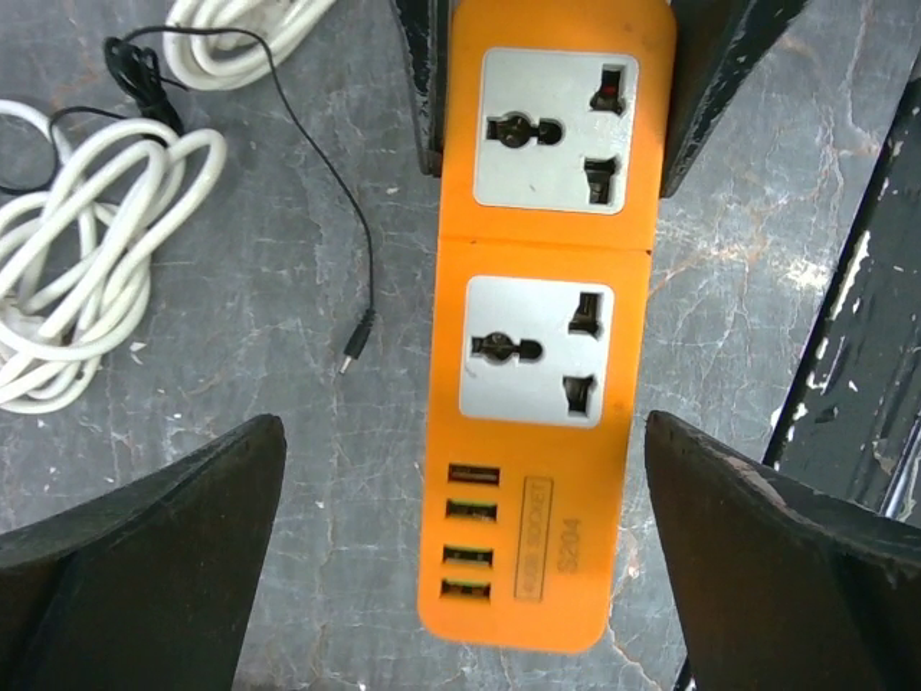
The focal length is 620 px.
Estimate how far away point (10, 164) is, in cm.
32.2
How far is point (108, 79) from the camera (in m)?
0.316
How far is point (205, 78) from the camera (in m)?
0.296
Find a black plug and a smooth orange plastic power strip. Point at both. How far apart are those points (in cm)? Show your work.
Black plug: at (351, 351), depth ≈ 31.3 cm
Smooth orange plastic power strip: at (525, 601), depth ≈ 15.4 cm
Gap in the image plane ≈ 9.5 cm
Depth gap = 31.3 - 15.4 = 15.9 cm
Total distance = √(gap in the image plane² + depth gap²) = √(9.5² + 15.9²) = 18.5 cm
